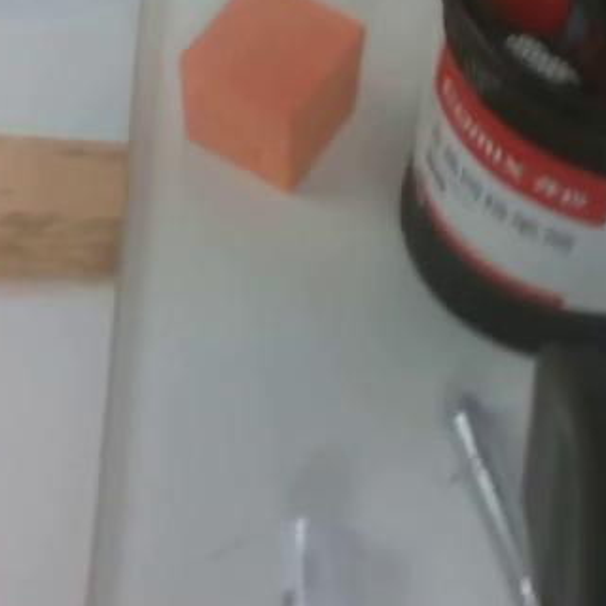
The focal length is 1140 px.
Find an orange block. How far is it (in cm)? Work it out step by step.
Position in the image: (269, 72)
Edges: (226, 158), (312, 0)
Apparent span = √((312 − 226)² + (158 − 0)²) = 180 px
Physical span ≈ 5.0 cm
Depth = focal length × physical span ÷ apparent span = 1140 × 5.0 ÷ 180 = 31.7 cm
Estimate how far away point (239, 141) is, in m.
0.31
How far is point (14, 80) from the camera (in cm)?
34.0
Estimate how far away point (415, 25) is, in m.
0.35
